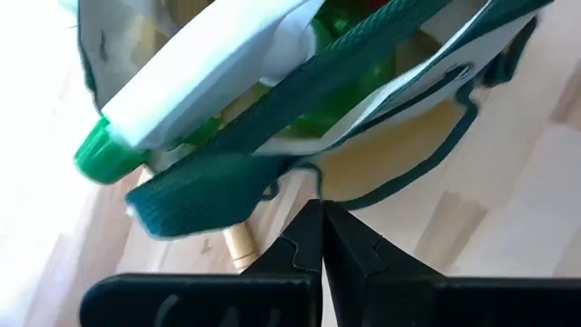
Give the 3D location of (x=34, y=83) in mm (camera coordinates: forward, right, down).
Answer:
(281, -249, -80)

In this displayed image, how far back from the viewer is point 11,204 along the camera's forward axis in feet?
0.934

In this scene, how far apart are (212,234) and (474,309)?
0.227m

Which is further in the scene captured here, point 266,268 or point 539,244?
point 539,244

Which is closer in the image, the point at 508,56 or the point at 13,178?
the point at 508,56

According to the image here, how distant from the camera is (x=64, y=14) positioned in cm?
27.4

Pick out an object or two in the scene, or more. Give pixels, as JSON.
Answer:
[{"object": "green-and-white spray bottle", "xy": [210, 83]}]

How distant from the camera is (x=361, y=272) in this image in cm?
6.1

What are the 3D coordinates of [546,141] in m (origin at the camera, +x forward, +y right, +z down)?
(0.193, 0.168, -0.016)

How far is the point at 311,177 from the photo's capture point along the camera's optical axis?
0.225 m

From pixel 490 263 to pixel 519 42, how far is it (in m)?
0.150

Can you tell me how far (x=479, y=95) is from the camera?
0.202 meters

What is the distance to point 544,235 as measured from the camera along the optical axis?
0.192m

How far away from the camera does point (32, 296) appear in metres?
0.277

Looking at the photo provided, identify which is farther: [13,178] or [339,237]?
[13,178]

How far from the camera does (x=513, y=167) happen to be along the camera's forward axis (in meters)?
0.197

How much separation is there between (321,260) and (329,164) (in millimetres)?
161

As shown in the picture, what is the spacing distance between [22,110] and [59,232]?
125 millimetres
